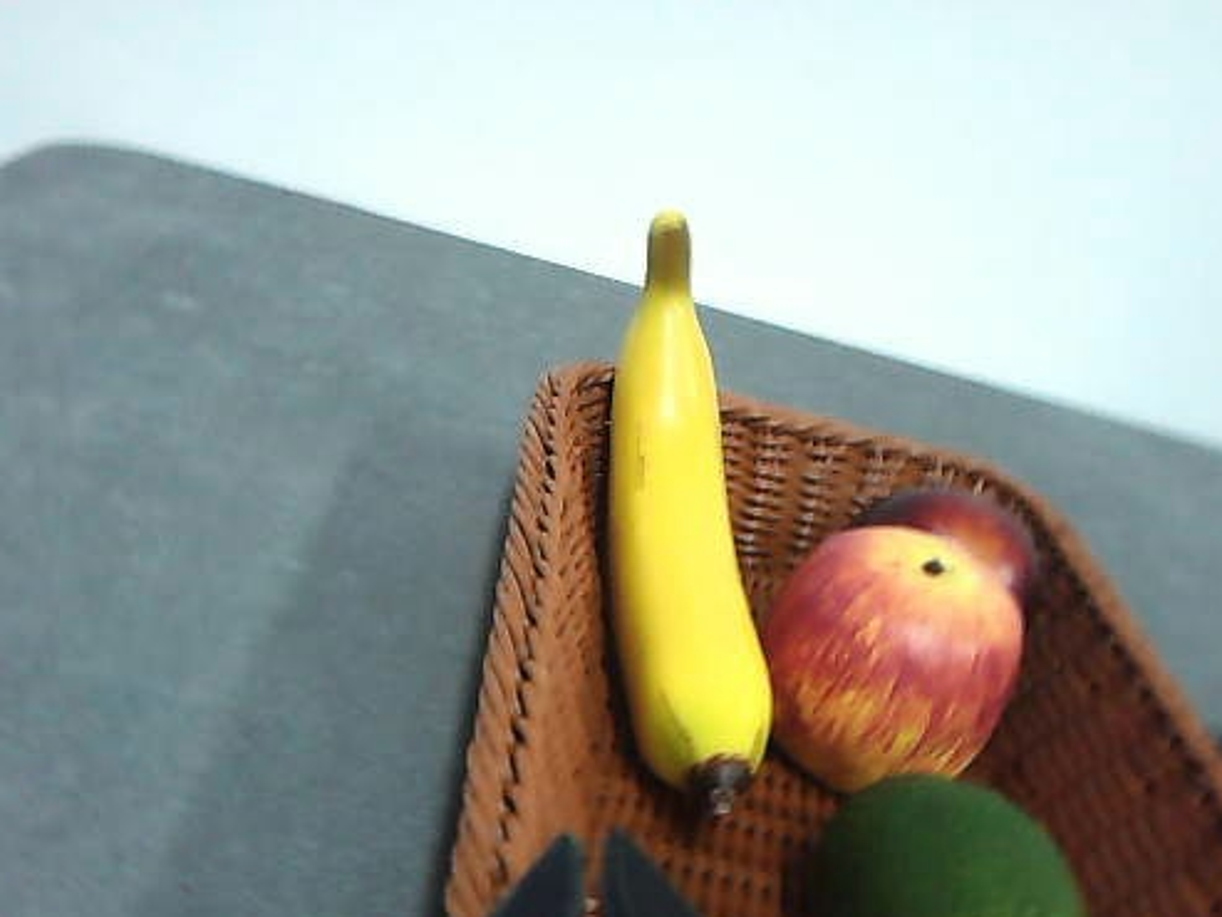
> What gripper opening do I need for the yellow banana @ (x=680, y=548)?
3.8 centimetres
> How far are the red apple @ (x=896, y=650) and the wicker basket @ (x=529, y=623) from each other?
9.9 centimetres
